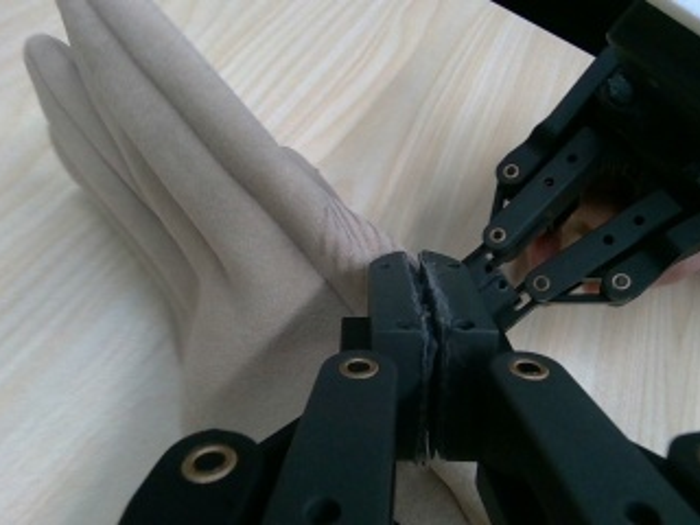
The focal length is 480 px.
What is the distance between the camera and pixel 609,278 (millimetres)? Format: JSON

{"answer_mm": 136}

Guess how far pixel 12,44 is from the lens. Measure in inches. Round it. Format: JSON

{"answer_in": 8}

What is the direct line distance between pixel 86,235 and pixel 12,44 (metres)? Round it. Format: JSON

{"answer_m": 0.10}

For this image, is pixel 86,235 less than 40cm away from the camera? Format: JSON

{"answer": true}

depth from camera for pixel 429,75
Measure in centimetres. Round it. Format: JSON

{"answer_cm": 27}

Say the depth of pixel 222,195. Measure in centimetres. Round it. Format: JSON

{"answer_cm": 14}

